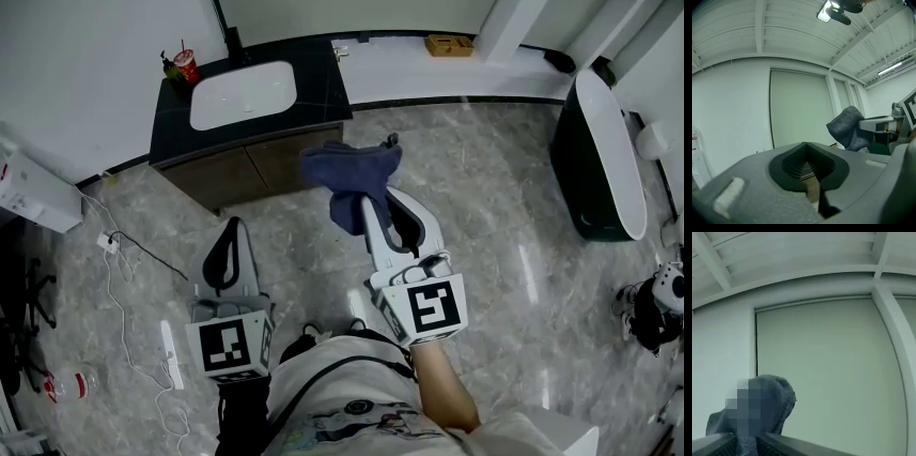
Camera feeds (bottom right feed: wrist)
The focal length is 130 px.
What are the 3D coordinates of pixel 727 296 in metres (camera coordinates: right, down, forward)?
(-0.902, -0.641, 1.425)

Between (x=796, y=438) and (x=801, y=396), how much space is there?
1.283 feet

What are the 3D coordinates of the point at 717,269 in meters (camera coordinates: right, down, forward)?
(-0.814, -0.848, 1.105)

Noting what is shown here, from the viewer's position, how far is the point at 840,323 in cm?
153.2

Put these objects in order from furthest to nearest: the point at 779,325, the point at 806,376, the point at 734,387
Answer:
1. the point at 779,325
2. the point at 806,376
3. the point at 734,387

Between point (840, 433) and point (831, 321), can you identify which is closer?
point (840, 433)

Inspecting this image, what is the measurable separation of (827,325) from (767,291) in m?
0.802

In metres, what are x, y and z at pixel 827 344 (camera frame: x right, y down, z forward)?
(0.235, 0.003, 1.422)

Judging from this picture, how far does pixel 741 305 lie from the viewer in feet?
4.813

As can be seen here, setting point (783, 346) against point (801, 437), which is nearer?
point (801, 437)

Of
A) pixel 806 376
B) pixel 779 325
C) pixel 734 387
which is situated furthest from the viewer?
pixel 779 325

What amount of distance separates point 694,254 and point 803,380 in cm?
179.4

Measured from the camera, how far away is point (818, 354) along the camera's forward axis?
4.505ft

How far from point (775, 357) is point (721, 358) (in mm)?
586

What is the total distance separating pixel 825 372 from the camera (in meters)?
1.298

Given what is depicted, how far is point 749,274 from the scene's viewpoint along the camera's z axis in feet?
4.671

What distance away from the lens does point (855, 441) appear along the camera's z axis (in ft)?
3.386

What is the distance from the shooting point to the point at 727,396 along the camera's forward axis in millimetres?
972

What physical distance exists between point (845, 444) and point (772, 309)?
163.3 centimetres

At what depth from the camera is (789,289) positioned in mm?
1525

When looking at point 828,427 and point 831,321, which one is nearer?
point 828,427

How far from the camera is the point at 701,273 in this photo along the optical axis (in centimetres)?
119.1

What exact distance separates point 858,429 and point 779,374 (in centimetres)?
90.4
